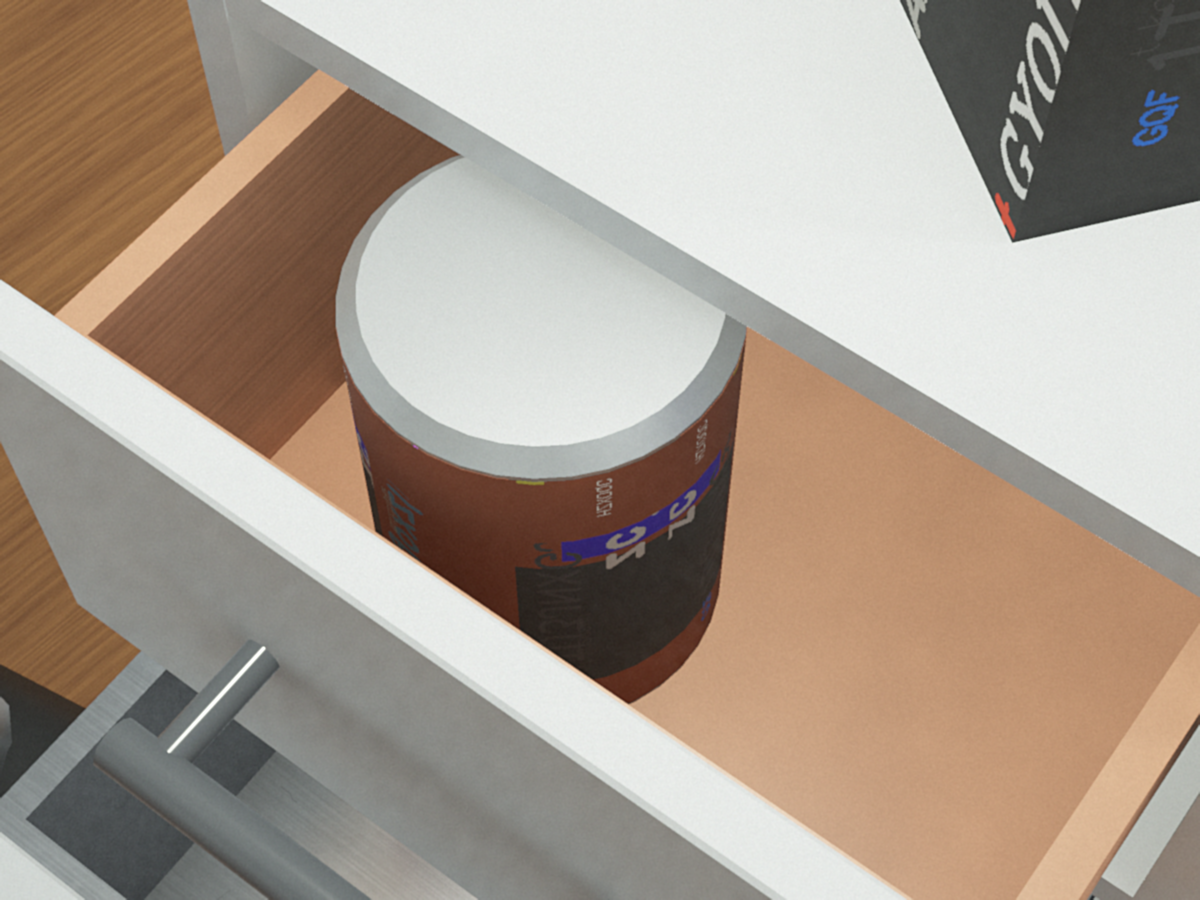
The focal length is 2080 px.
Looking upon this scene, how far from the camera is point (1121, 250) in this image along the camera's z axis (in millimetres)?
356

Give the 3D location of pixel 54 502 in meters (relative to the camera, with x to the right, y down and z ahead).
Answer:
(-0.107, 0.010, 0.409)

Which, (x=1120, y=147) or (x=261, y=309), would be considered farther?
(x=261, y=309)

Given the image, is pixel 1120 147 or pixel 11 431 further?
pixel 11 431

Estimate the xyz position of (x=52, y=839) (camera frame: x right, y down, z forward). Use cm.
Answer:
(-12.9, 9.2, 48.9)

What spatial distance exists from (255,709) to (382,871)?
0.145 m

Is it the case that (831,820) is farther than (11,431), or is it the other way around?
(831,820)

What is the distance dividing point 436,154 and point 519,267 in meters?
0.104

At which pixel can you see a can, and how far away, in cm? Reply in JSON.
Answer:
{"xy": [542, 421], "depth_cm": 35.4}

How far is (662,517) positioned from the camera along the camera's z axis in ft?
1.243

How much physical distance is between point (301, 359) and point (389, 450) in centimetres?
10.4

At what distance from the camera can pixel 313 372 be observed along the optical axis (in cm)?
47.3

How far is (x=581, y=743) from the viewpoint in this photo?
1.059 feet

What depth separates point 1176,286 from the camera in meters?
0.352

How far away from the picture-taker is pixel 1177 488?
1.088ft

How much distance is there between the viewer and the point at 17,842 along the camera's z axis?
469 mm

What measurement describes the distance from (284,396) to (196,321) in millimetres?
52

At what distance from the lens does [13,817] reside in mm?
472
